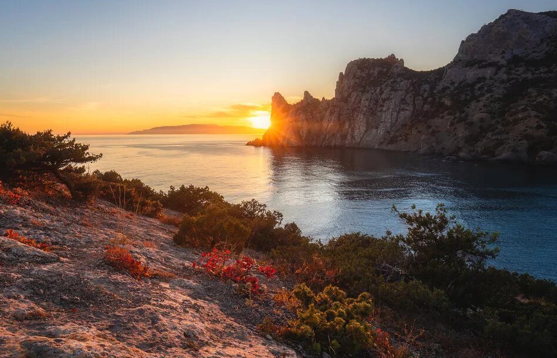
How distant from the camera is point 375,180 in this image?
5414 cm

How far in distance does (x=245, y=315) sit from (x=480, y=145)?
87471mm

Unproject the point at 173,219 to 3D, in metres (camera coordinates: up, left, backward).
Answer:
(-1.96, 5.26, -16.11)

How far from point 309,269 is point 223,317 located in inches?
254

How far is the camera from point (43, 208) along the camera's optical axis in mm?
9639

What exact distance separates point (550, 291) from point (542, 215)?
22.1 m

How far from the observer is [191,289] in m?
7.16

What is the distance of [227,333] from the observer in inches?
220

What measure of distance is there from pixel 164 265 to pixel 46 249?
274 cm

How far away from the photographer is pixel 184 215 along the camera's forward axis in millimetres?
13402

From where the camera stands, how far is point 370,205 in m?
37.8

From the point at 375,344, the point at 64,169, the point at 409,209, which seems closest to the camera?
the point at 375,344

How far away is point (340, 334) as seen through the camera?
6339 mm

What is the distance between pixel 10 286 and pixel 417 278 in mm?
13385

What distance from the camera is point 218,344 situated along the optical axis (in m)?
5.03

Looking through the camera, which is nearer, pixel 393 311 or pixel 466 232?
pixel 393 311

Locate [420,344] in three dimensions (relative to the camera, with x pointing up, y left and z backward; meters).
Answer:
(-3.77, -3.18, -8.49)

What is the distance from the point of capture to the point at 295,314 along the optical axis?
24.1 feet

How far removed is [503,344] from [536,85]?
96.7 meters

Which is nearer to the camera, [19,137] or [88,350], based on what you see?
[88,350]

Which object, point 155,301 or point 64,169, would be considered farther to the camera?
point 64,169

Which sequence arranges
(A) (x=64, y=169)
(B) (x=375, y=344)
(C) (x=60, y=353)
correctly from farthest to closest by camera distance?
(A) (x=64, y=169)
(B) (x=375, y=344)
(C) (x=60, y=353)

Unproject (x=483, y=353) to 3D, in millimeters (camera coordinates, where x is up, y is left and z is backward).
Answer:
(-4144, -4820, -9086)
